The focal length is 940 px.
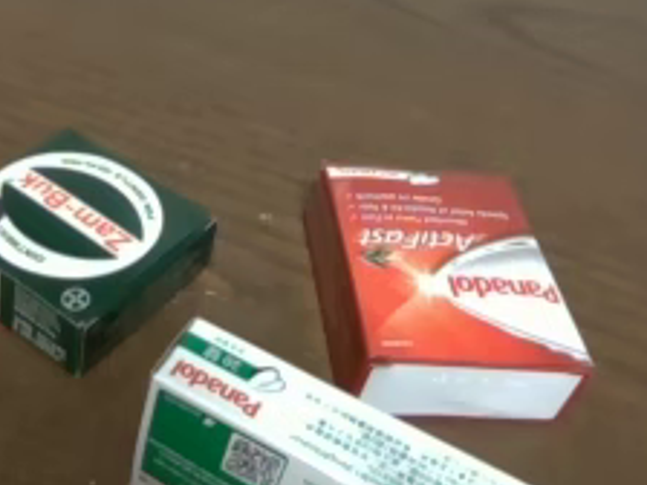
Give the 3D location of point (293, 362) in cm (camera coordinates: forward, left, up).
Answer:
(30.0, 1.0, -3.7)

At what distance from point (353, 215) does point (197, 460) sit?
11.1cm

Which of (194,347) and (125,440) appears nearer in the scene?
(194,347)

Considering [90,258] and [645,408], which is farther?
[645,408]

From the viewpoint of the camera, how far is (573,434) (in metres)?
0.31

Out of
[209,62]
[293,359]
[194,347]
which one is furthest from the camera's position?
[209,62]

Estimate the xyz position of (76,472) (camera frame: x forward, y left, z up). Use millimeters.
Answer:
(253, 66, -61)

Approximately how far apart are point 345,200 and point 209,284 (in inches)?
2.10

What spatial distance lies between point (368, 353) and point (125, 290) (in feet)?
0.24

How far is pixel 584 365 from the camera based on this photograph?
29.0 cm

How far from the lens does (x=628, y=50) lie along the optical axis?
511 millimetres

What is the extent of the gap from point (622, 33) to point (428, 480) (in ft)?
1.24

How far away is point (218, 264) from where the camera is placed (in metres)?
0.32

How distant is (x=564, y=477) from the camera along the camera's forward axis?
0.961 ft

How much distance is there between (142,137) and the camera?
0.36m

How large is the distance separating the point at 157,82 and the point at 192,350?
0.635 feet

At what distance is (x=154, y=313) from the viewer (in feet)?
0.97

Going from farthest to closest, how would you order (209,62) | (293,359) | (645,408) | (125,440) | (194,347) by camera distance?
1. (209,62)
2. (645,408)
3. (293,359)
4. (125,440)
5. (194,347)

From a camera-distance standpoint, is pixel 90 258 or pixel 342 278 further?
pixel 342 278

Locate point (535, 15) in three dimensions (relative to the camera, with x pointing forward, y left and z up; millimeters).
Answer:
(516, -116, 125)

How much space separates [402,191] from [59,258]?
12.0cm

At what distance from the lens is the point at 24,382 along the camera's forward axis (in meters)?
0.27

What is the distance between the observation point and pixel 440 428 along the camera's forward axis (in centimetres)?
29.4
